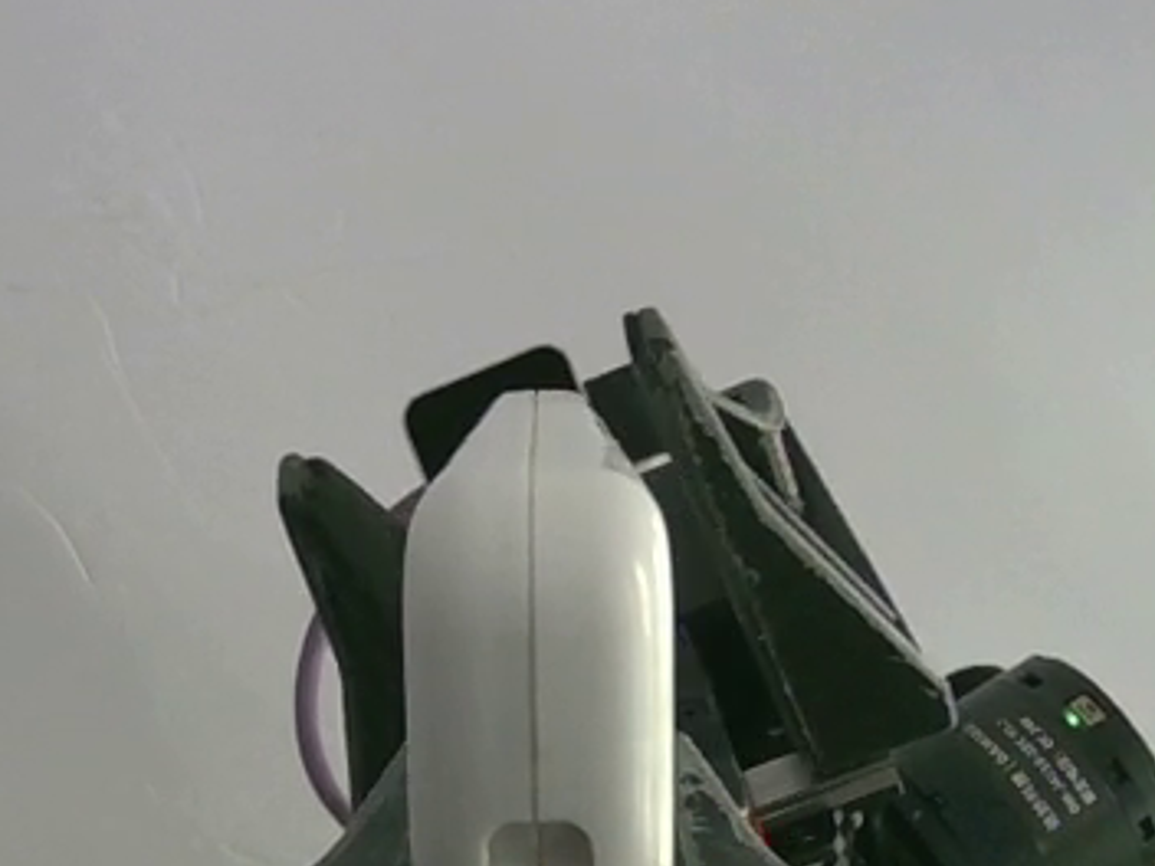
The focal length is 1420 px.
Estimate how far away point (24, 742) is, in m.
0.78
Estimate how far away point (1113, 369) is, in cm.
85.2
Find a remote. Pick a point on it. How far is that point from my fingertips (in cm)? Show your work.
Where the fingertips would meet: pixel (552, 765), depth: about 14.9 cm
Remote: pixel (536, 618), depth: about 8.4 cm
Ahead = object depth - fingertip depth = 8.4 - 14.9 = -6.5 cm
Right of the fingertips: about 0.0 cm
Down from the fingertips: about -1.7 cm
Straight-line distance = sqrt(ahead^2 + right^2 + down^2) = sqrt((-6.5)^2 + 0.0^2 + (-1.7)^2) = 6.7 cm
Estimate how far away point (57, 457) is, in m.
0.78
